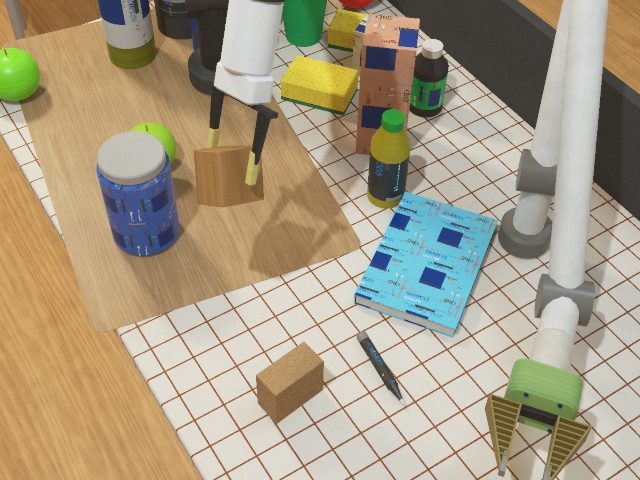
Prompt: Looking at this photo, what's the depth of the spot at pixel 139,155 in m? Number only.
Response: 1.090

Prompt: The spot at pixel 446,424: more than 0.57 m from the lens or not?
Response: yes

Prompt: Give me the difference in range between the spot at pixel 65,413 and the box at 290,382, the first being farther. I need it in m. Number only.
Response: 1.053

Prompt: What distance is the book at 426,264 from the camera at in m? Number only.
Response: 1.153

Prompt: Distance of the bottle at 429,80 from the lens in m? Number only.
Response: 1.309

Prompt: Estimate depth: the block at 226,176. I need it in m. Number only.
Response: 0.937

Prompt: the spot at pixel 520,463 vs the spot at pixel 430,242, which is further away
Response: spot at pixel 430,242

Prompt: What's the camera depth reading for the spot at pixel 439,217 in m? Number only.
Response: 1.206

